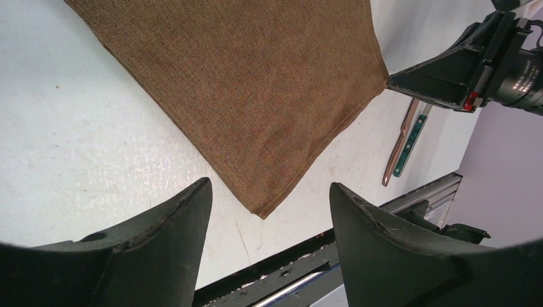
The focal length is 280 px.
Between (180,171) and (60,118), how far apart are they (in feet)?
0.302

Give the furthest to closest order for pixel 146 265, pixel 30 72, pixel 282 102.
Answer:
pixel 282 102 → pixel 30 72 → pixel 146 265

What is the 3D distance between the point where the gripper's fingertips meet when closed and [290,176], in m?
0.152

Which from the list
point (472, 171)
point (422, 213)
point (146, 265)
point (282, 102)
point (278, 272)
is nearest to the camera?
point (146, 265)

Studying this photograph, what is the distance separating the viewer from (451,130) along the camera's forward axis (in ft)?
1.946

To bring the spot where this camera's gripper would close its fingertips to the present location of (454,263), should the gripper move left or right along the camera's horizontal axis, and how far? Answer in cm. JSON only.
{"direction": "right", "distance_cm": 3.3}

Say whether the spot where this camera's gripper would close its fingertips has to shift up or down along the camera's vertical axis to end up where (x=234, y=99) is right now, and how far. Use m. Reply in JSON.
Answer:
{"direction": "up", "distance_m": 0.064}

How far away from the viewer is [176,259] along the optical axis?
0.314 feet

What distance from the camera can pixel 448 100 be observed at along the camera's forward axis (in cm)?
30.3

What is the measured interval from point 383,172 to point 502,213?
49.4cm

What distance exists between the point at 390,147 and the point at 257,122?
0.937 ft

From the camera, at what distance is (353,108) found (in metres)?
0.340

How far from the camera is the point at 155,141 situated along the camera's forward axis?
8.32 inches

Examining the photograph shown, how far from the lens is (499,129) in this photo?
68.9 cm

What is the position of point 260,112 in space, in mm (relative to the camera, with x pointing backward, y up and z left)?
(-255, 39, 12)

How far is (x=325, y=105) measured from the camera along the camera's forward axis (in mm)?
309

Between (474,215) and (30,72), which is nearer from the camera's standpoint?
(30,72)

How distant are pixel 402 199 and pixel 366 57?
353 millimetres

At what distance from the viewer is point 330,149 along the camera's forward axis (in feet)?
1.156

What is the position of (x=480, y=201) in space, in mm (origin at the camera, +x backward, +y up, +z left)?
(-747, -127, -570)

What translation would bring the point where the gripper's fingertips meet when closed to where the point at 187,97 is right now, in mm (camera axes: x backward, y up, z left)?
(-54, 60, 61)

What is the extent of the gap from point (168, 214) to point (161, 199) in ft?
0.492

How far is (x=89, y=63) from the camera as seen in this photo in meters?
0.169

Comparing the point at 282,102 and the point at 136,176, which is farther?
the point at 282,102

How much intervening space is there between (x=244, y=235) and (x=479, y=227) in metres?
0.761

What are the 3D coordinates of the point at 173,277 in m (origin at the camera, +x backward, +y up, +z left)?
(-0.092, -0.042, 0.034)

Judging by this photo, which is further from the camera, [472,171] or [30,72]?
[472,171]
